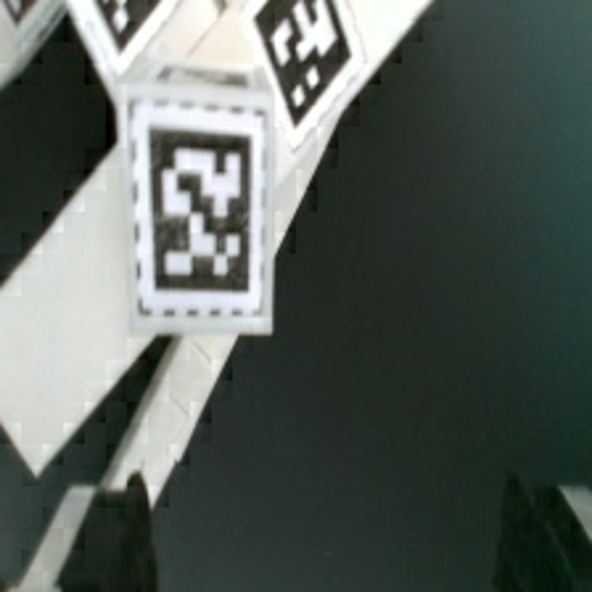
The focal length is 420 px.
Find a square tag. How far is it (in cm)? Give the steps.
Position in the image: (202, 249)
Edges: (133, 208), (268, 208)
Span in pixels = 268 - 133 = 135 px
Physical span ≈ 2.8 cm
Depth = focal length * physical span / span in pixels = 420 * 2.8 / 135 = 8.7 cm
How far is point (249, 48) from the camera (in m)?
0.112
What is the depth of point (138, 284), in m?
0.089
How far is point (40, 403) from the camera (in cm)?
12.2
